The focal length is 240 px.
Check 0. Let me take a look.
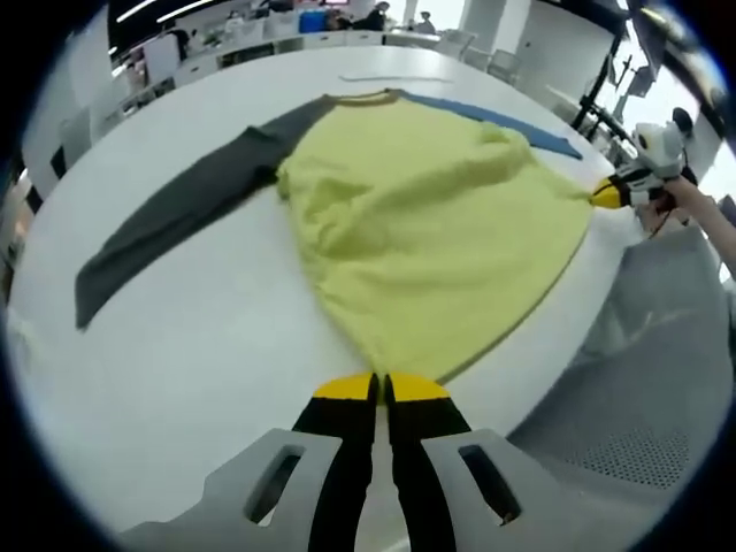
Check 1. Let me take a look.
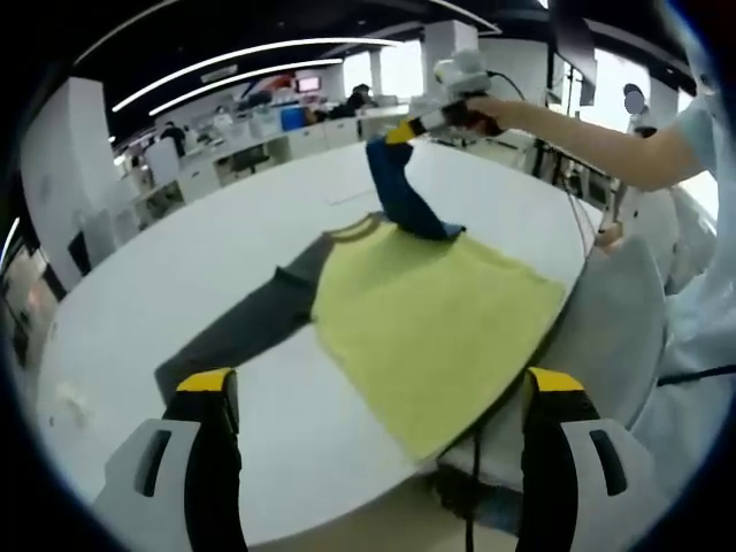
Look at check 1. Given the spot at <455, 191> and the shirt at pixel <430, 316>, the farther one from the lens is the spot at <455, 191>.
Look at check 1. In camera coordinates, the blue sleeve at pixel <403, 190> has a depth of 0.39 m.
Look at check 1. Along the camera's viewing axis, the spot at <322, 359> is 0.30 m out.
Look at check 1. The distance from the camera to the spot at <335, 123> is 2.23 m.
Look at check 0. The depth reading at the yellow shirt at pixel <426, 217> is 0.19 m.
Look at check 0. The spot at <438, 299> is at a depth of 0.15 m.
